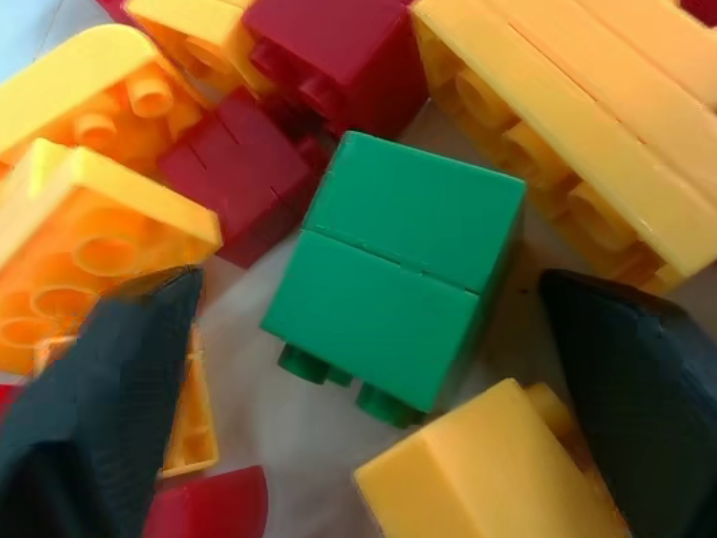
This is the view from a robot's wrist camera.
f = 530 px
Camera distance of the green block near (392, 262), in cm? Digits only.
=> 8
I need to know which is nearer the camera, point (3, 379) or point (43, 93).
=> point (43, 93)
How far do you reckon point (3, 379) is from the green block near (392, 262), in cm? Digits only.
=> 10
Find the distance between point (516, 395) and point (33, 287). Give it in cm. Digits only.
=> 8
